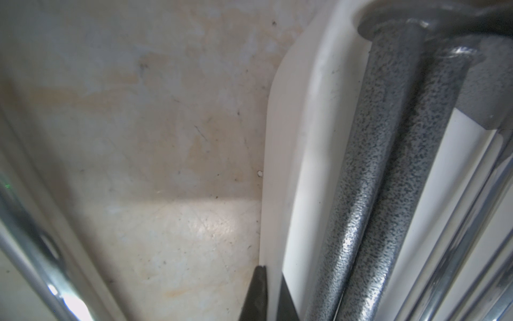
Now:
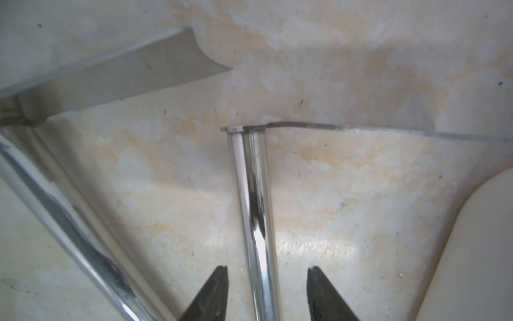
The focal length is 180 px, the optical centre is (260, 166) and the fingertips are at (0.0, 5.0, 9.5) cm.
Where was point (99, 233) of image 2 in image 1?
out of view
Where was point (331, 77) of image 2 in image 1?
out of view
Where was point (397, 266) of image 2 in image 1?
[252, 162]
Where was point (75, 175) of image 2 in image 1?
out of view
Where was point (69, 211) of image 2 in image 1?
out of view
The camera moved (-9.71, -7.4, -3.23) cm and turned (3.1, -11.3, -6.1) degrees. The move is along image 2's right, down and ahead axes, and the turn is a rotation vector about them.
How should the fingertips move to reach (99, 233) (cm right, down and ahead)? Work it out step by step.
Same point in image 1: out of view, so can't triangulate
Depth by eye ≈ 11.3 cm
Right of the camera ≈ -10.2 cm
Down from the camera ≈ 3.9 cm
Offset = (right, down, depth) − fingertips = (-10.2, 3.9, 11.3) − (0.0, 5.0, 9.5) = (-10.2, -1.1, 1.8) cm
Between the fingers? no
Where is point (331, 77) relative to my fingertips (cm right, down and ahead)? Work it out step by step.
Same point in image 1: out of view, so can't triangulate
Depth by eye ≈ 11.3 cm
Right of the camera ≈ 4.5 cm
Down from the camera ≈ -5.2 cm
Offset = (right, down, depth) − fingertips = (4.5, -5.2, 11.3) − (0.0, 5.0, 9.5) = (4.5, -10.2, 1.8) cm
Between the fingers? no
